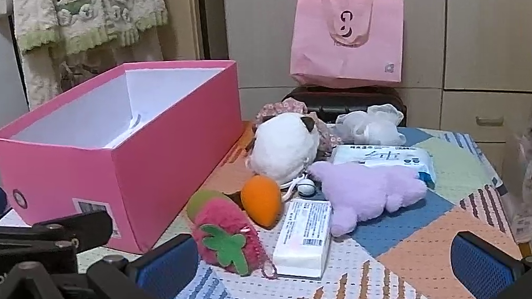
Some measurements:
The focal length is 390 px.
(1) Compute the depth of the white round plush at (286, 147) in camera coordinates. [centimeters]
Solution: That's 41.9 cm.
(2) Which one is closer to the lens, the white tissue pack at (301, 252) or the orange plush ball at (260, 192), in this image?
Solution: Going with the white tissue pack.
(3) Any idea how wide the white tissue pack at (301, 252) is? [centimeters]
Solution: About 4.4 cm across.
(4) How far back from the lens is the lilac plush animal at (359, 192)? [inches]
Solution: 14.6 in from the camera.
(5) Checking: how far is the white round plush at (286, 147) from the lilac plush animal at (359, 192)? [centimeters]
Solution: Roughly 9.8 cm.
